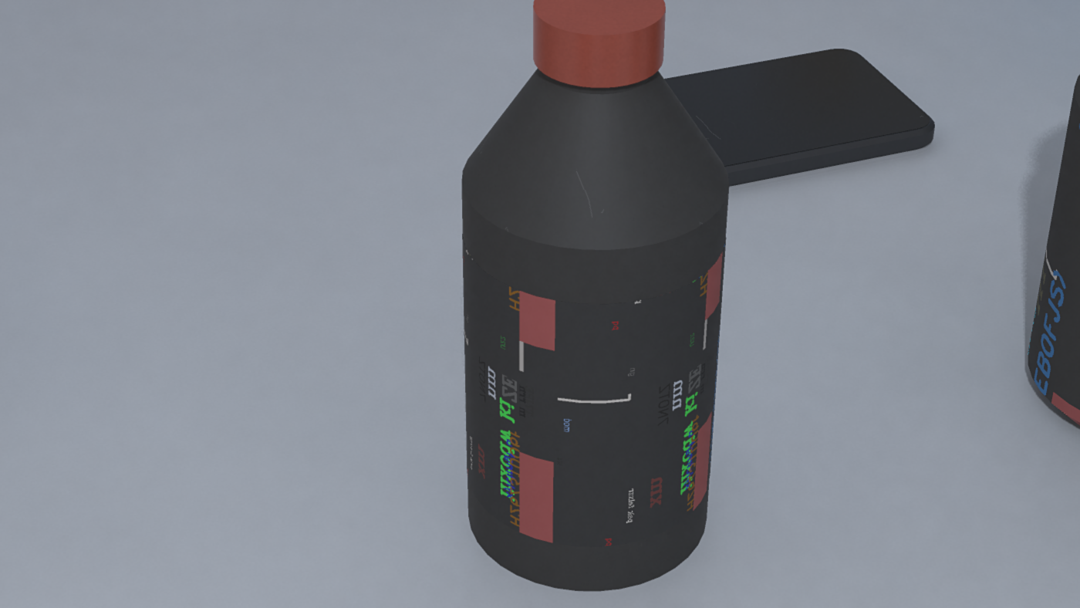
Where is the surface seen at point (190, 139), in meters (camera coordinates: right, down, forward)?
(-0.123, -0.058, 0.699)

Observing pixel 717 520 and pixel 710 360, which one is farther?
pixel 717 520

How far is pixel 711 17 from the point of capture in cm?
78.1

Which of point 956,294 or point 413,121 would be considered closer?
point 956,294

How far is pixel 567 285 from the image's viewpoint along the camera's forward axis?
455mm

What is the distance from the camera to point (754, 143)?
681mm

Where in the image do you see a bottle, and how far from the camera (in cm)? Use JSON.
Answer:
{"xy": [592, 309], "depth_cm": 45.8}

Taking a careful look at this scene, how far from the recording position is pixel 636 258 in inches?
17.79

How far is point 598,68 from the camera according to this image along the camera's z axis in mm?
442

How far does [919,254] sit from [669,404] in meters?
0.19

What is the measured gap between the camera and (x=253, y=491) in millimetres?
539

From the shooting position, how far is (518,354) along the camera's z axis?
0.47 m

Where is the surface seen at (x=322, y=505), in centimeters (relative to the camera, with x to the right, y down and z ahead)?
(-5.8, 5.4, 53.4)

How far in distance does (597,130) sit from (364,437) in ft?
0.49

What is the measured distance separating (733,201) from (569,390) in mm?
210

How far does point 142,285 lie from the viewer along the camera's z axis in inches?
24.49

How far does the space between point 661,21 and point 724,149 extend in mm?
235

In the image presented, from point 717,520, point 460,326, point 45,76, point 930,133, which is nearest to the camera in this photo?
point 717,520
